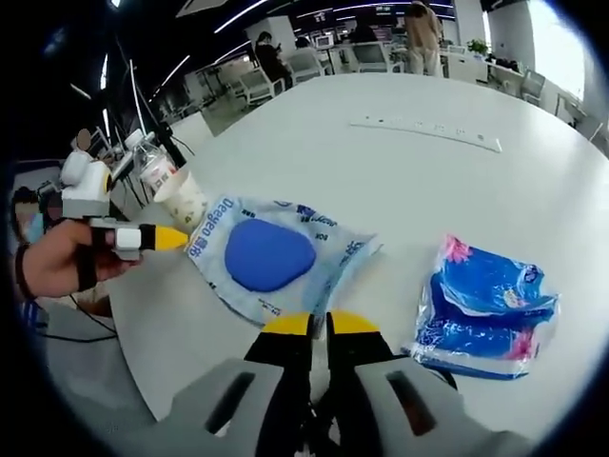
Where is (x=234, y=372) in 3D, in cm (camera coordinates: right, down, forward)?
(-2.7, 5.1, 5.0)

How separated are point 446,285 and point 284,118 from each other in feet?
1.658

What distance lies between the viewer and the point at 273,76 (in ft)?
7.858

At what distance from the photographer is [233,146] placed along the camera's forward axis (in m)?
0.446

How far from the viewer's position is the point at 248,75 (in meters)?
2.309

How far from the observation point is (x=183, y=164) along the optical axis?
0.606m

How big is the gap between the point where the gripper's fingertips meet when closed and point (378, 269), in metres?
0.058

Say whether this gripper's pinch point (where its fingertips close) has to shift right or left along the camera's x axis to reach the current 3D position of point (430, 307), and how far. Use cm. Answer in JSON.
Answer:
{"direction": "right", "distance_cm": 6.6}

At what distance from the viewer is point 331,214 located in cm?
21.7

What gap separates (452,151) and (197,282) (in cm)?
38.7

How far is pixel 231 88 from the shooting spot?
385.7cm

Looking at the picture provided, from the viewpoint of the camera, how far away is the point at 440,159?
22.9 centimetres

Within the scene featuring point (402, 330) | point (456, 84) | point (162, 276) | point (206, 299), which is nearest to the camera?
point (402, 330)

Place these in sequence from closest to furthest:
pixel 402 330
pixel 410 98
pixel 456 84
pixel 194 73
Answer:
pixel 402 330, pixel 410 98, pixel 456 84, pixel 194 73

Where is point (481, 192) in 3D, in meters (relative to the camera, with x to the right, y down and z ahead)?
(0.200, -0.035, 0.177)

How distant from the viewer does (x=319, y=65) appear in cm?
219.5

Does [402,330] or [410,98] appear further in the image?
[410,98]

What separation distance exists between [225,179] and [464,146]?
41.8cm

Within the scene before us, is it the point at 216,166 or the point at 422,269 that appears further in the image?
the point at 216,166

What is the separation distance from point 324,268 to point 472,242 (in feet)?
0.476

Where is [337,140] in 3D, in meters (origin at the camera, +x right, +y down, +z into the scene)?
(0.039, -0.139, 0.320)

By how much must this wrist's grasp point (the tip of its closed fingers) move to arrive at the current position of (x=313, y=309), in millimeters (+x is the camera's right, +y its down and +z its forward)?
(-12, 9, 12)

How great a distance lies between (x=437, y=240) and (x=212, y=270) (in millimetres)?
232

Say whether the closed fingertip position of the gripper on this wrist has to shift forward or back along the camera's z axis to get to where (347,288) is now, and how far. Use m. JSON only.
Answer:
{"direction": "forward", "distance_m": 0.032}

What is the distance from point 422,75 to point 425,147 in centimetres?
64.3

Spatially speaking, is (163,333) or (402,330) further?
(163,333)

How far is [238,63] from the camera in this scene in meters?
3.428
